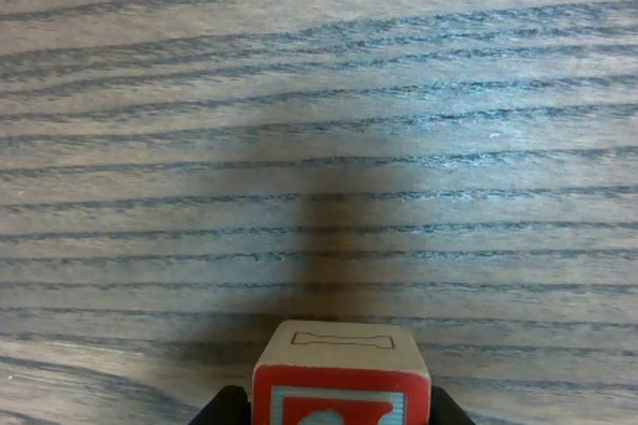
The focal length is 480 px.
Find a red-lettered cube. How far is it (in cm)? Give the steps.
Pixel: (341, 403)
Opposite edges: (252, 414), (427, 416)
Size in pixels = sqrt((427 - 252)^2 + (416 - 414)^2) = 175 px
Real size ≈ 2.9 cm
Depth = focal length * real size / size in pixels = 480 * 2.9 / 175 = 8.0 cm
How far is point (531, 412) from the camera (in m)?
0.11
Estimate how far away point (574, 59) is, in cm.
10.2
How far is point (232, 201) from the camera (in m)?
0.11
